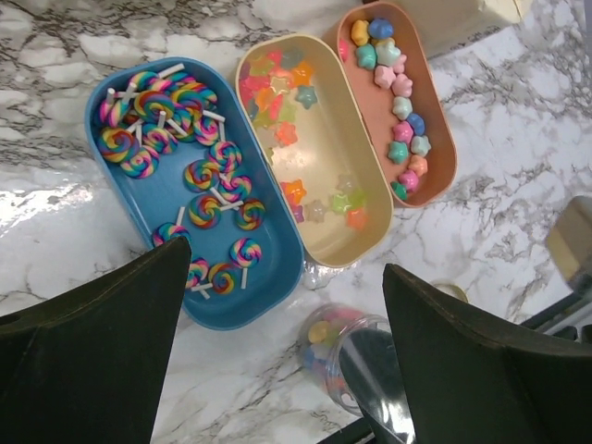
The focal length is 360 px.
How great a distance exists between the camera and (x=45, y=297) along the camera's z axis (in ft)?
0.796

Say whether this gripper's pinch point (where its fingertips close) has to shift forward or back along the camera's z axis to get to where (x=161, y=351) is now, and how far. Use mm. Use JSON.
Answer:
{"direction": "back", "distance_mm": 25}

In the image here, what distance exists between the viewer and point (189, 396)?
0.949 ft

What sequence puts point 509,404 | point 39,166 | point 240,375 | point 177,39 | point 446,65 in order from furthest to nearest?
point 446,65, point 240,375, point 177,39, point 39,166, point 509,404

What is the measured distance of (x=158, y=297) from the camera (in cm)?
12.1

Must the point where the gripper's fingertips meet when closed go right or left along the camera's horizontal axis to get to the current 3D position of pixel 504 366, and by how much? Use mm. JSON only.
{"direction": "right", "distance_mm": 43}

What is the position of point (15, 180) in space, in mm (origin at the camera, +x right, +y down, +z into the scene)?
(-185, -30, 234)

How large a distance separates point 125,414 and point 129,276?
0.126 ft

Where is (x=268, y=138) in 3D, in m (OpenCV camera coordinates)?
(-0.025, -0.073, 0.301)

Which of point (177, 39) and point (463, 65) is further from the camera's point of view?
point (463, 65)

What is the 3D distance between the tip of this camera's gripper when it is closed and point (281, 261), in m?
0.163

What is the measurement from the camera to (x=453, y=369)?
83 millimetres

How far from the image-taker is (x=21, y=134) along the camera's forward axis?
0.236 meters

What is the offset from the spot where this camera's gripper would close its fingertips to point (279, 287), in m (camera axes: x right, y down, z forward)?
(-0.009, 0.031, 0.146)

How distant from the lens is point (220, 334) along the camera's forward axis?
0.301 m

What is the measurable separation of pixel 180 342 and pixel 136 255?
0.077 metres

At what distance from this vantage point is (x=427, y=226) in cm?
41.6

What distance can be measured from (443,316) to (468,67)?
1.503ft

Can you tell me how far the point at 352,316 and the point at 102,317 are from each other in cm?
26.2

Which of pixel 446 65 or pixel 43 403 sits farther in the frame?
pixel 446 65

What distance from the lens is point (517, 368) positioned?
0.059m

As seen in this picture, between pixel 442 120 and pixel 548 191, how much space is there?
0.298 meters

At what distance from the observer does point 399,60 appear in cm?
35.7

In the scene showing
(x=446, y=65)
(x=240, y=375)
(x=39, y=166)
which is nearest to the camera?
(x=39, y=166)

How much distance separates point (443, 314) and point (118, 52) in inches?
11.15

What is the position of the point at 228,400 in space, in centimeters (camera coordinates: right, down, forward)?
(-6.0, 14.8, 30.5)

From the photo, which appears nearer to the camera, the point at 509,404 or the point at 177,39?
the point at 509,404
